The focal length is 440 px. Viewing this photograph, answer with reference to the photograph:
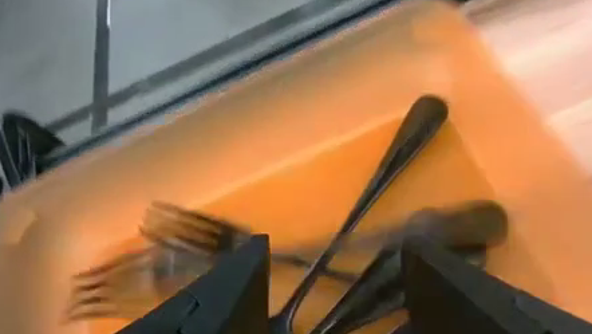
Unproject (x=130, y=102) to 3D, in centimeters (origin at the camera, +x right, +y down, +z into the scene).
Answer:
(-65.8, -25.5, 173.0)

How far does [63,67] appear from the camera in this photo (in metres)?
1.981

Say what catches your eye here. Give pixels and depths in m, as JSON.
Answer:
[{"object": "orange tray", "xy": [267, 133], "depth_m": 0.249}]

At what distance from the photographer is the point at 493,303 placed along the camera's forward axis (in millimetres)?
69

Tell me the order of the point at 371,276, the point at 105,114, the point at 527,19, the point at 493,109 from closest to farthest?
the point at 493,109 < the point at 371,276 < the point at 527,19 < the point at 105,114

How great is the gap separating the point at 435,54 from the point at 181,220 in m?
0.165

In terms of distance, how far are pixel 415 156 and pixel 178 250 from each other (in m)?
0.143

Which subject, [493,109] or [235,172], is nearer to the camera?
[493,109]

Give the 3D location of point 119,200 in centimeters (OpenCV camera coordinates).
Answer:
(-10.4, 2.0, 25.5)

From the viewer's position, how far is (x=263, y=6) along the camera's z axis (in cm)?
175.6

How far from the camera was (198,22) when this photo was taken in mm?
1846

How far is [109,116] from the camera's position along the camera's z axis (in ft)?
5.690

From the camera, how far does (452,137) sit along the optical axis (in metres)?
0.233

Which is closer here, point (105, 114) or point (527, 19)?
point (527, 19)

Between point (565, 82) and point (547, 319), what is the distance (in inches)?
8.11

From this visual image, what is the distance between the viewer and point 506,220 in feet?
0.660

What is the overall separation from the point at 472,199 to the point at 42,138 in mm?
305

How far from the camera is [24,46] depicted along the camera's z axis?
218.7cm
